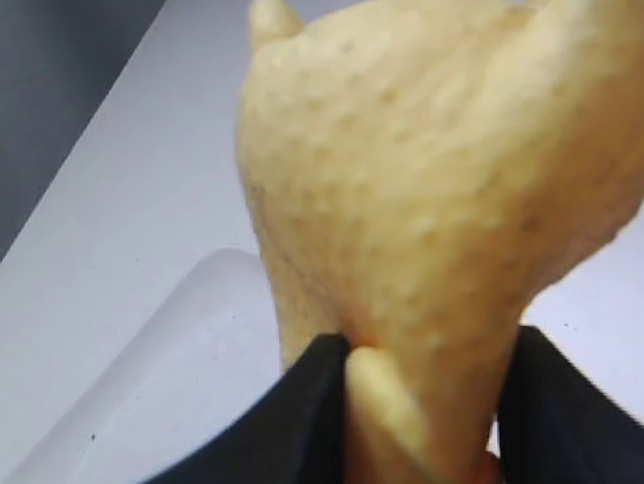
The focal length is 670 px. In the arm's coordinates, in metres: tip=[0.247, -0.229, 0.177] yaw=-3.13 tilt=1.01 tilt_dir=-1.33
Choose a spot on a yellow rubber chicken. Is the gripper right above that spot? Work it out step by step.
Yellow rubber chicken: at (451, 203)
Going straight down, the gripper lands at: (429, 406)
Gap right in the image ≈ 0.019 m
Gap up in the image ≈ 0.007 m
Image right, in the arm's axes = (cos(yaw), sin(yaw)) = (cos(-3.13), sin(-3.13)) = (-1.000, -0.012)
Image up, in the arm's axes = (-sin(yaw), cos(yaw)) = (0.012, -1.000)
Move = gap right × image right + gap up × image up = 0.019 × (-1.000, -0.012) + 0.007 × (0.012, -1.000) = (-0.019, -0.007) m
New position = tip + move = (0.247, -0.229) + (-0.019, -0.007) = (0.228, -0.236) m
Distance to move = √((-0.019)² + (-0.007)²) = 0.02025 m
Lined up (within 0.02 m)? 0.02025 ≥ 0.02, so no
